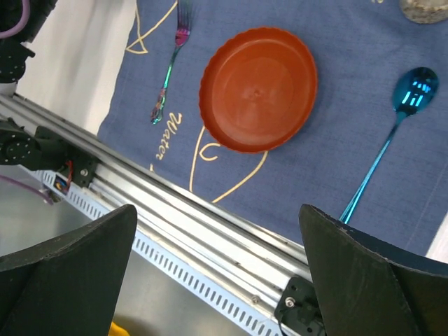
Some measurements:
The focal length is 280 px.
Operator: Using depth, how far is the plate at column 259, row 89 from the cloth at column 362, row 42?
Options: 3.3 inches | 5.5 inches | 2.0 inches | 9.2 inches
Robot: 5.5 inches
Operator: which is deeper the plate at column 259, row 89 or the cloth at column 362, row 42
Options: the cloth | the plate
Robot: the plate
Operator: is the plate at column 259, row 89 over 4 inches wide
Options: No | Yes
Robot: Yes
